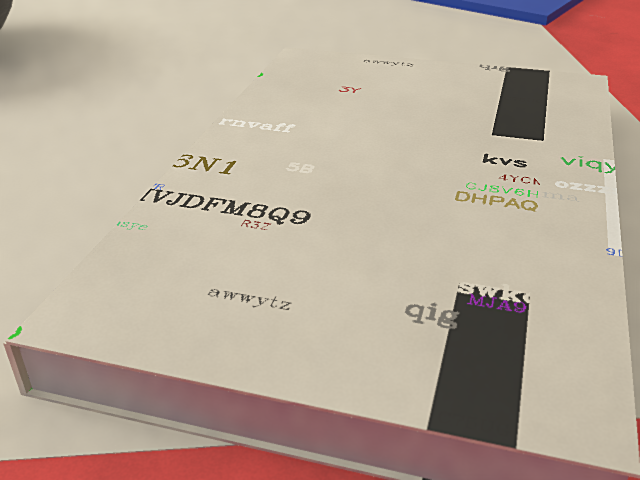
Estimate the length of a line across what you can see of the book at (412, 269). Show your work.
Actual size ~ 15.1 cm
Endpoints: (99, 242), (624, 288)
Apparent size = sqrt((624 - 99)**2 + (288 - 242)**2) = 527 px
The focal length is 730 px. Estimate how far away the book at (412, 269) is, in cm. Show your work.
Depth = focal length * actual size / apparent size = 730 * 15.1 / 527 = 20.9 cm
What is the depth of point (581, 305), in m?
0.192
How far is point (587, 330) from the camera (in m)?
0.184
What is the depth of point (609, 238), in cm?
21.8
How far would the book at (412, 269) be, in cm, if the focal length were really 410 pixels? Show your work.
Depth = focal length * actual size / apparent size = 410 * 15.1 / 527 = 11.7 cm
